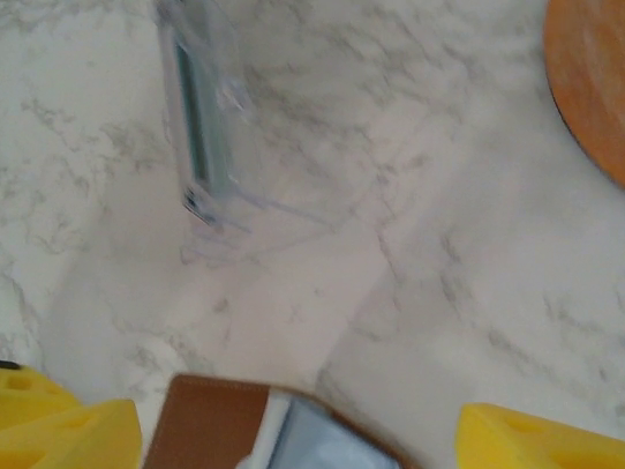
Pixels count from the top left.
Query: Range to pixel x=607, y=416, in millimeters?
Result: 194
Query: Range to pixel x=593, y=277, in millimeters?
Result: 203
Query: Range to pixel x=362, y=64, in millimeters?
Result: 272
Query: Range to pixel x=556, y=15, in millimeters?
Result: 220
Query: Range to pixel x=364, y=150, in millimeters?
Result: 265
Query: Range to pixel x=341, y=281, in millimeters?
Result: 260
